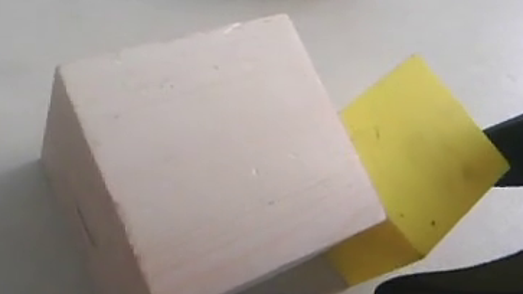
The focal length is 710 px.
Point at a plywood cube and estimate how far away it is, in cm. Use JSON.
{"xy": [205, 167], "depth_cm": 21.0}
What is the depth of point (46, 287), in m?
0.26
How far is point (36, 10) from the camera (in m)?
0.29
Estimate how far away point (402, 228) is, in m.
0.25
